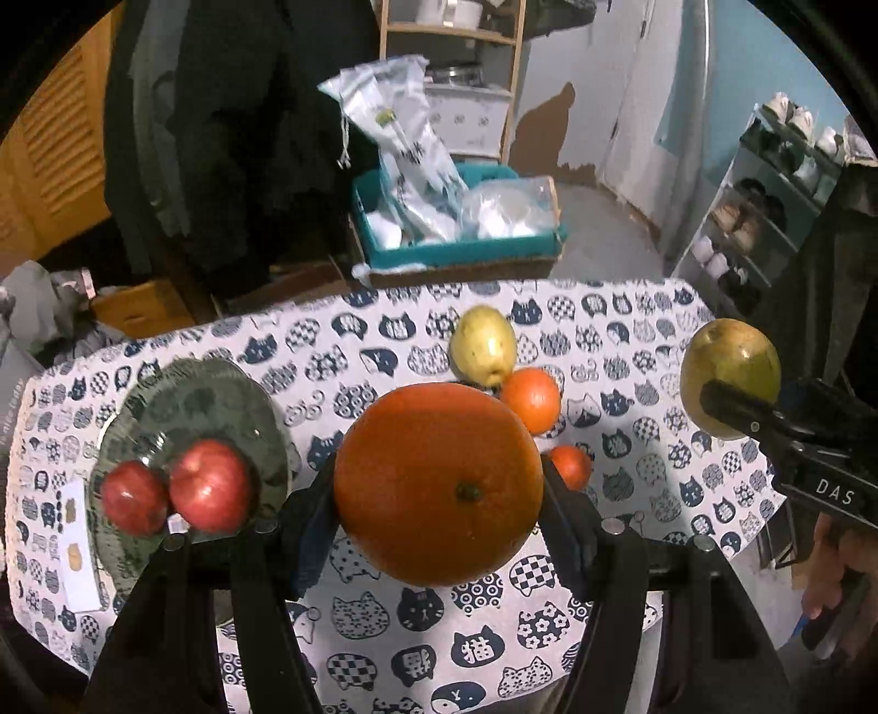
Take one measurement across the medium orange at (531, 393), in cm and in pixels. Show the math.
True size ~ 5.9 cm
Opposite edges: (512, 372), (557, 422)
Size in pixels = sqrt((557 - 512)**2 + (422 - 372)**2) = 67 px
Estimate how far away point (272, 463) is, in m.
0.260
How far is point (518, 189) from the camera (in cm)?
50.2
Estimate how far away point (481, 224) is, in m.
0.528
